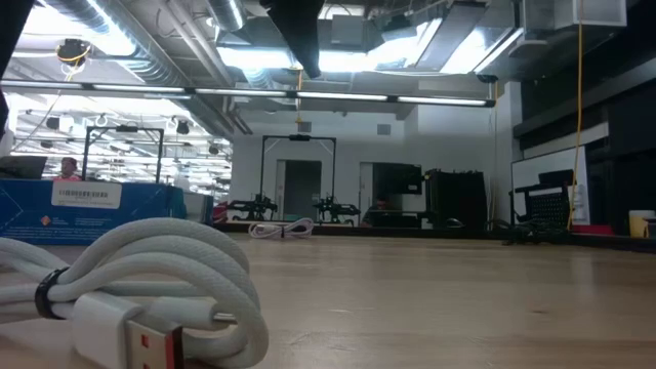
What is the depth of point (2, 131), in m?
0.39
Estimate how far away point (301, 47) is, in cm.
34.2
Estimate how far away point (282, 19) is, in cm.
32.4
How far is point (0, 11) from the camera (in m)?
0.36
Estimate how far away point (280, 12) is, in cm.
31.3
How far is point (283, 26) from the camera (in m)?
0.33
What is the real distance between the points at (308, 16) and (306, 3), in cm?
2.0
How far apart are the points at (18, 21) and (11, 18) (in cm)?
0.7
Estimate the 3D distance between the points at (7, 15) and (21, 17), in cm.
1.3
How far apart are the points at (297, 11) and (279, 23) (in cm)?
2.3
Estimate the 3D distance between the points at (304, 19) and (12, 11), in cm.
33.2
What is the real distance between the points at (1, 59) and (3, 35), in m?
0.03
